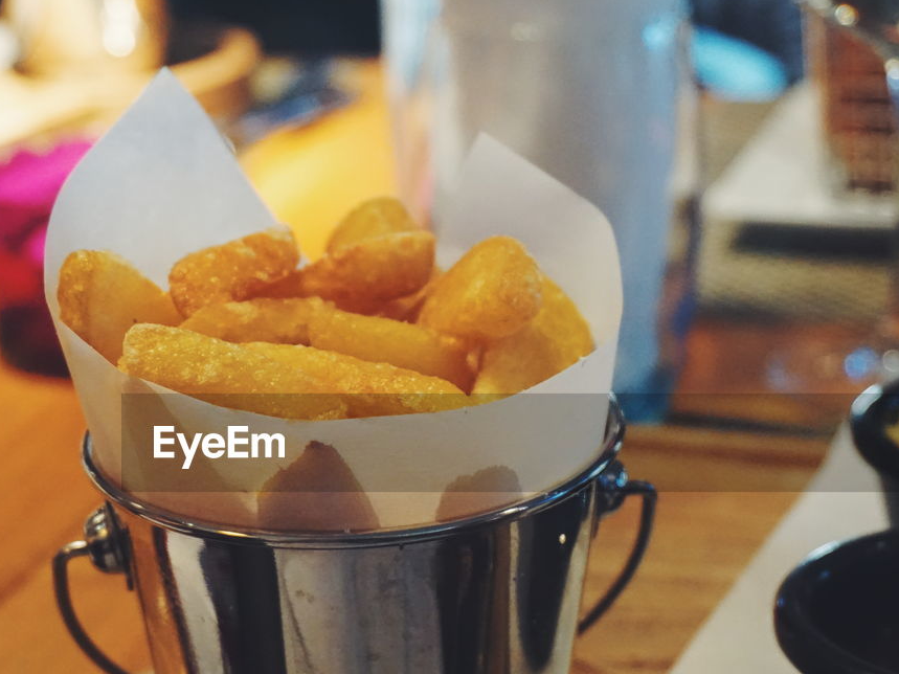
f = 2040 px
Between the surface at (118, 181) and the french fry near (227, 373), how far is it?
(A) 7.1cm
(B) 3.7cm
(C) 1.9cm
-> (A)
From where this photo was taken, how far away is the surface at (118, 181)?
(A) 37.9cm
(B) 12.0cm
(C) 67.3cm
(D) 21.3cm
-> (A)
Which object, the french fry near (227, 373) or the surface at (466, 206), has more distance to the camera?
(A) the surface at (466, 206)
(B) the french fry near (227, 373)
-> (A)
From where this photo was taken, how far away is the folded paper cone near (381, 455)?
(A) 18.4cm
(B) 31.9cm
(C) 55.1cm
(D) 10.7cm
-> (B)
